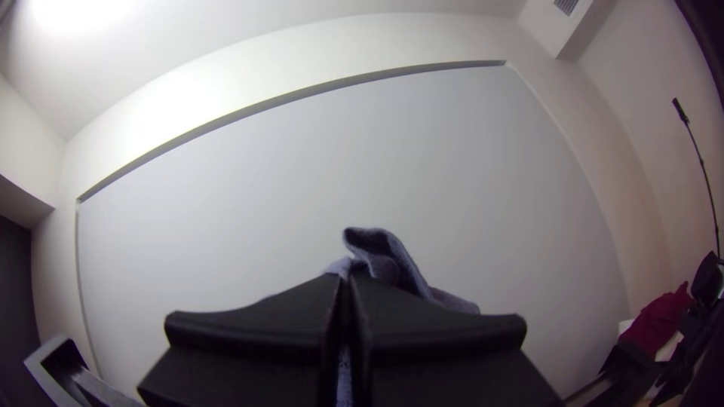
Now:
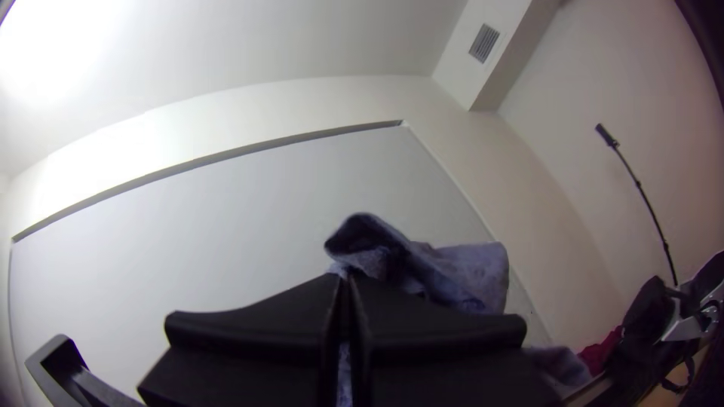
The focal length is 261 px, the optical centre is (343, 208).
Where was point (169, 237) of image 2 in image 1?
[305, 164]
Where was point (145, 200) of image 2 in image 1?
[265, 128]
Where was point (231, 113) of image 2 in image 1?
[344, 41]
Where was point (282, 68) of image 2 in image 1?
[387, 0]
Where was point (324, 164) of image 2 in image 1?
[452, 95]
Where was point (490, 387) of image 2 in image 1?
on the gripper
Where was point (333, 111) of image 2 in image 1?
[445, 45]
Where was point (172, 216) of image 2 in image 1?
[304, 143]
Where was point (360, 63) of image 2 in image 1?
[458, 2]
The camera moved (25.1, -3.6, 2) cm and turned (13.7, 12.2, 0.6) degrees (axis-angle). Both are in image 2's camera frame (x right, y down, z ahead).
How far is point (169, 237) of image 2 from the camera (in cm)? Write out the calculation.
Same point in image 1: (305, 164)
Lens distortion: too large to triangulate
Estimated depth ~ 60.7 cm
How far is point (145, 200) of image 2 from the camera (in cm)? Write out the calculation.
Same point in image 1: (265, 128)
Lens distortion: too large to triangulate
Estimated depth ~ 64.4 cm
